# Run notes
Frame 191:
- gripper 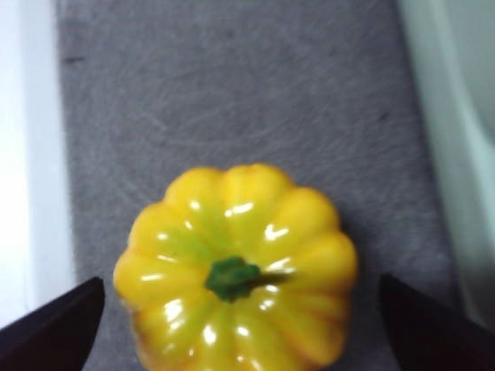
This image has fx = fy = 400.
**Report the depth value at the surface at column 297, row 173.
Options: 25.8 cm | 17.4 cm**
17.4 cm

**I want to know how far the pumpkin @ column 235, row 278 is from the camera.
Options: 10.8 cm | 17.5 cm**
10.8 cm

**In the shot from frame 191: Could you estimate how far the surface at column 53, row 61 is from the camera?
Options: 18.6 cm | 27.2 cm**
18.6 cm

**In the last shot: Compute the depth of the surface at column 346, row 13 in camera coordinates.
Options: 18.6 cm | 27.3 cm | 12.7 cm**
18.6 cm

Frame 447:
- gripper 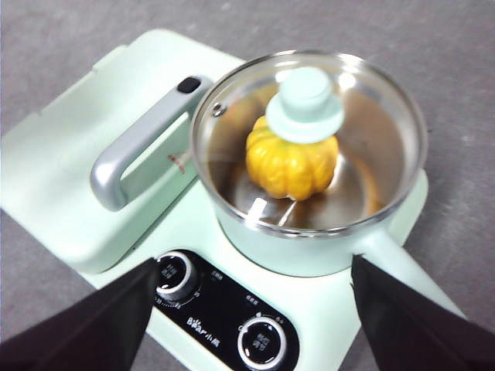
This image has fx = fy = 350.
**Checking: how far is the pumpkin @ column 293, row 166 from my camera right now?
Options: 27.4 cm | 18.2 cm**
27.4 cm

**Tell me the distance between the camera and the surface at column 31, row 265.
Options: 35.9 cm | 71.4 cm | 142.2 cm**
35.9 cm

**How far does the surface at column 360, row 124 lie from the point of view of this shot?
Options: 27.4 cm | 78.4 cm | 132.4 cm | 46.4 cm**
27.4 cm

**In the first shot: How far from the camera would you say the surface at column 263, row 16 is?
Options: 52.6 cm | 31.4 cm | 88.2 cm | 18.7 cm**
18.7 cm

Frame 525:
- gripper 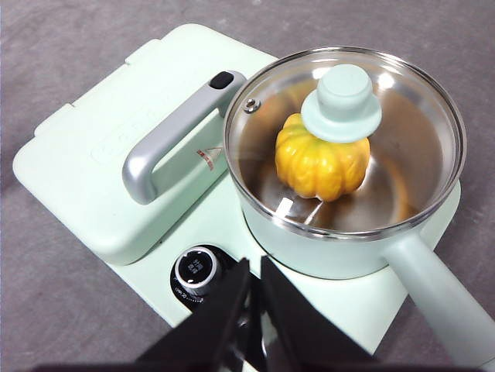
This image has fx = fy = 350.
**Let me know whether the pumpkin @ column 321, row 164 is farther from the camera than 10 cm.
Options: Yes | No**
Yes

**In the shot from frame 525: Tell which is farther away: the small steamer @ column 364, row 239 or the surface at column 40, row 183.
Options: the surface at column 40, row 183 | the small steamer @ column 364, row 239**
the surface at column 40, row 183

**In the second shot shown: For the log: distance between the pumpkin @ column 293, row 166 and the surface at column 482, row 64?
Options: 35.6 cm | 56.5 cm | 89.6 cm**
35.6 cm

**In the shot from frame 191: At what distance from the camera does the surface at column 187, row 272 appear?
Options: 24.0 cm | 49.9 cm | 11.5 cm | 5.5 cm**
11.5 cm

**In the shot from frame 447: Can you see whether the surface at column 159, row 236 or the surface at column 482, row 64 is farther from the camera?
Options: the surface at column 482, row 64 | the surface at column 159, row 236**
the surface at column 482, row 64

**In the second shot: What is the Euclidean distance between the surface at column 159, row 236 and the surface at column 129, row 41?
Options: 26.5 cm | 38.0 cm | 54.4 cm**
38.0 cm

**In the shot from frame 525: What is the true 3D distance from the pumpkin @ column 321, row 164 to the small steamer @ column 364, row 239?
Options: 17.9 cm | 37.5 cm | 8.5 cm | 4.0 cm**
8.5 cm

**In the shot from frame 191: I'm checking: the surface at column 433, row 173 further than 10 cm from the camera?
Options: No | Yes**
Yes

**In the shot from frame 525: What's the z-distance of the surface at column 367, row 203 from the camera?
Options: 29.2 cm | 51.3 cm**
29.2 cm

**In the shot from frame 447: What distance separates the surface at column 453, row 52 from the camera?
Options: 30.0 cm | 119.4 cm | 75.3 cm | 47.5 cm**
47.5 cm

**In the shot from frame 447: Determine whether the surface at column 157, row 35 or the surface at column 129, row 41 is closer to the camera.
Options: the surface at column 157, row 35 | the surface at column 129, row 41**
the surface at column 157, row 35

